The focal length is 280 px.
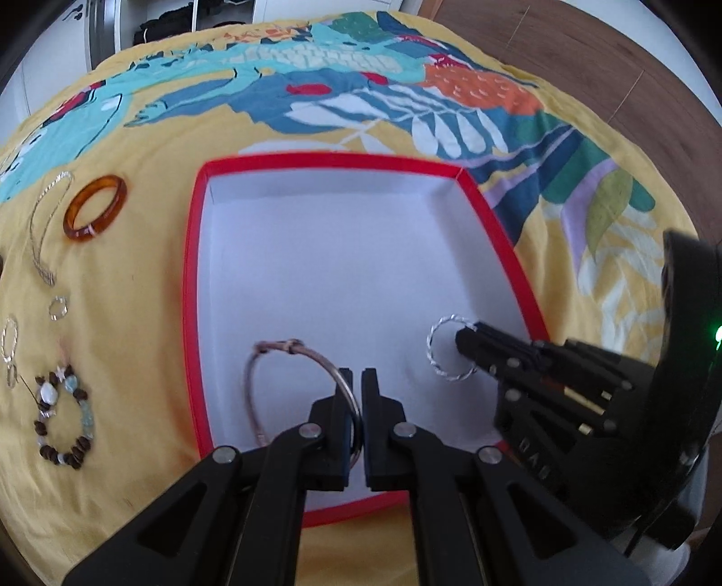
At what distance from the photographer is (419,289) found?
18.3 cm

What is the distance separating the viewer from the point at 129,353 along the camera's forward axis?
118 millimetres

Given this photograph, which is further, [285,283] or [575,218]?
[575,218]

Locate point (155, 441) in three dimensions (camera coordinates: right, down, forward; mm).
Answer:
(-105, 71, 103)

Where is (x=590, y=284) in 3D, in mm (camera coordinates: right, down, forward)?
(264, -22, 230)

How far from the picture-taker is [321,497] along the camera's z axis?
0.373 ft

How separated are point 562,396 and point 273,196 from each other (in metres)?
0.212

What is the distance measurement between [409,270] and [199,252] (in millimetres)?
135

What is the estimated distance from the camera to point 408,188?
0.212 m

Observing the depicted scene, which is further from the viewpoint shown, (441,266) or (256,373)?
(441,266)

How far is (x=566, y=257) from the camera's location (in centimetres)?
22.0

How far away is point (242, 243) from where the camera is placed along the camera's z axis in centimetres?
16.7

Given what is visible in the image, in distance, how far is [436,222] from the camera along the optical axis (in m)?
0.215

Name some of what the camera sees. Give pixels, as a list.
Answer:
- big hoop (289, 388)

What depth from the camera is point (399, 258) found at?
0.623ft

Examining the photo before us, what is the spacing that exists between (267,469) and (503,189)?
0.313 m

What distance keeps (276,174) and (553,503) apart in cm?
21.4
